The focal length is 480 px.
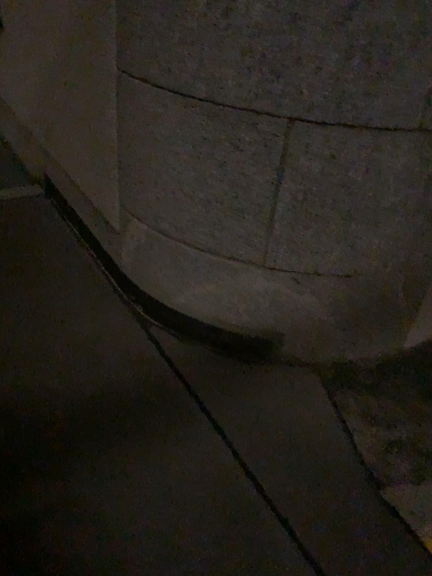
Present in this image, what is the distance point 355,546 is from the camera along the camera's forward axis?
1.34 m

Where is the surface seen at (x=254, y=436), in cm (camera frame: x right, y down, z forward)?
(13, 52, 161)

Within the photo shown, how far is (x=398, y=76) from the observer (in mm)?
1273

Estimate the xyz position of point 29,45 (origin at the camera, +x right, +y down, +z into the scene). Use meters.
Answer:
(-0.97, -1.23, 2.47)

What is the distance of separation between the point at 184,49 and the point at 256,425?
4.01ft

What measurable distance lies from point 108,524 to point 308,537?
1.86 ft

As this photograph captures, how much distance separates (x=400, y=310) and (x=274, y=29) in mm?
1158

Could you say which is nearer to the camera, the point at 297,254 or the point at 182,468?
the point at 182,468

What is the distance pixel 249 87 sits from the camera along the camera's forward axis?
53.0 inches

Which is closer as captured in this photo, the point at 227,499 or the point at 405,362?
the point at 227,499

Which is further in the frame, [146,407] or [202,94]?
[146,407]

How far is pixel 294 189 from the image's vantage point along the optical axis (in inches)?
58.3

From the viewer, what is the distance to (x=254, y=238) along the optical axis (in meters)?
1.61

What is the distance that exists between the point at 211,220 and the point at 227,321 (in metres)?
0.43

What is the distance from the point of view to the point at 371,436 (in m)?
1.66

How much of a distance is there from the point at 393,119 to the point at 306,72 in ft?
0.94

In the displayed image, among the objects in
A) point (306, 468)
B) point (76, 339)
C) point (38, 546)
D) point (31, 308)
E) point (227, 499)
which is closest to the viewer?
point (38, 546)

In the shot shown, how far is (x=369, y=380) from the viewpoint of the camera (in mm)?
1883

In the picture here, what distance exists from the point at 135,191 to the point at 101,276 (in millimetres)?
608

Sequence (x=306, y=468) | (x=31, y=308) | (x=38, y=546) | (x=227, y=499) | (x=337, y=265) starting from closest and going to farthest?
(x=38, y=546), (x=227, y=499), (x=306, y=468), (x=337, y=265), (x=31, y=308)

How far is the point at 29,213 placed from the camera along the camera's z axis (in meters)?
2.65

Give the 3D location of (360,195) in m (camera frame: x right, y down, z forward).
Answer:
(0.45, -0.27, 1.49)

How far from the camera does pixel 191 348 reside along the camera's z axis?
1.92 metres
